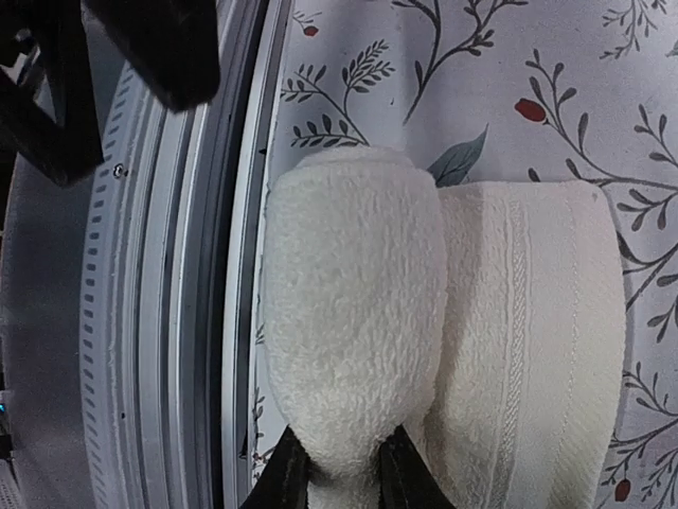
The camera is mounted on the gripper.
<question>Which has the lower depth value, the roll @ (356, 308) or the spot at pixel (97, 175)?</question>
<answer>roll @ (356, 308)</answer>
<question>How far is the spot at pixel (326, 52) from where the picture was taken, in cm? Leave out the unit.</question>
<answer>13.8</answer>
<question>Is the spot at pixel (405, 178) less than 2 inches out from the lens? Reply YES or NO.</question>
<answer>NO</answer>
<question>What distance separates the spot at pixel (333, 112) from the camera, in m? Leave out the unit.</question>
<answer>0.133</answer>
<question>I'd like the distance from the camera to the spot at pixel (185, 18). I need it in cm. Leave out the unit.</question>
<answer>5.6</answer>
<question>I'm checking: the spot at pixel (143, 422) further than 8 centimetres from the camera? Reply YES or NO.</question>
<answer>YES</answer>
